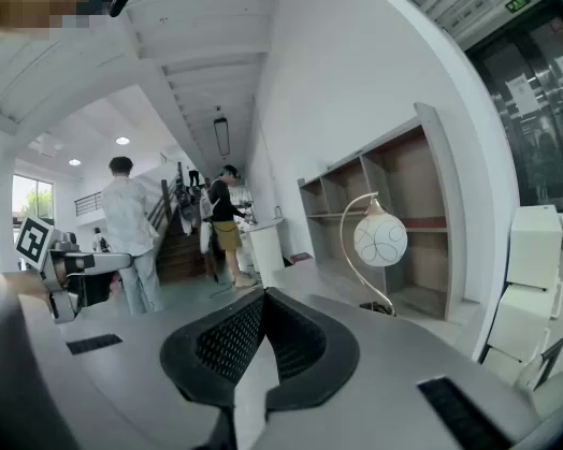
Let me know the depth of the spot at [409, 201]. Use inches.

Approximately 20.8 in

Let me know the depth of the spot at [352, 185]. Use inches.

Approximately 31.7 in

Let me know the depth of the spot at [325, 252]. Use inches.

Approximately 47.2 in

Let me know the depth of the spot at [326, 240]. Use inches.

Approximately 46.9 in

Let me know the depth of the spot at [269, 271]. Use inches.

Approximately 71.4 in

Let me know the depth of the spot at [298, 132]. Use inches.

Approximately 46.1 in

